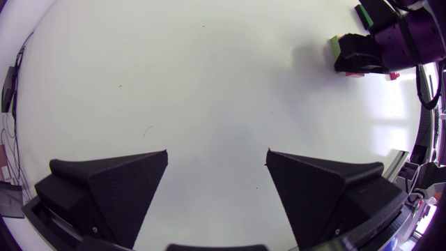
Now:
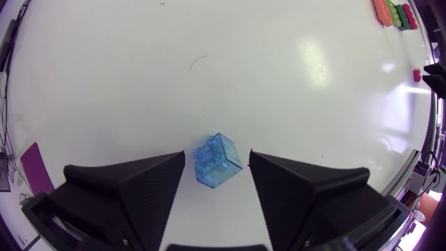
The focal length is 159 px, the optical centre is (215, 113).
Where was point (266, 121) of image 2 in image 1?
[198, 166]
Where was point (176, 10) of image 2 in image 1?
[129, 91]
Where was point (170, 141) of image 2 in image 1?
hidden
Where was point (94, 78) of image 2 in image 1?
[89, 140]
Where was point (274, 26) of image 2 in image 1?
[198, 93]
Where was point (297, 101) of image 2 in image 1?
[222, 149]
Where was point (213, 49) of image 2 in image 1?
[155, 121]
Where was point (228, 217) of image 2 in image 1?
[189, 230]
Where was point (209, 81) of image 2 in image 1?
[156, 143]
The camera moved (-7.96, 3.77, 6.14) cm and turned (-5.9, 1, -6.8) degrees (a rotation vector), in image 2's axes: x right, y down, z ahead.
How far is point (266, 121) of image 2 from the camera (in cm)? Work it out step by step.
Same point in image 1: (198, 166)
Lens distortion: small
Corrected for the turn = (198, 166) rotated by (5.9, -1, 6.8) degrees = (191, 146)
Parallax in x = 191 - 266 = -75 px
Pixels from centre = 191 - 215 = -24 px
Depth = (focal length · move right - pixels from centre · move ahead) / parallax = (159 · (-7.96) - (-24) · 6.14) / (-75) = (-1265.64 - (-147.36)) / (-75) = -1118.28 / (-75) = 14.9 cm
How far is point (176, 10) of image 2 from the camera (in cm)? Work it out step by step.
Same point in image 1: (129, 91)
Lens distortion: too large to triangulate
Depth by eye ≈ 13.0 cm
